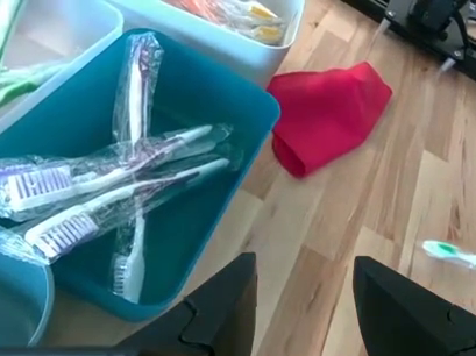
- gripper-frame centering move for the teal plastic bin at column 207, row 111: 65 millimetres to the left, then 28 millimetres up
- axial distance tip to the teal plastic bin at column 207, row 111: 227 millimetres
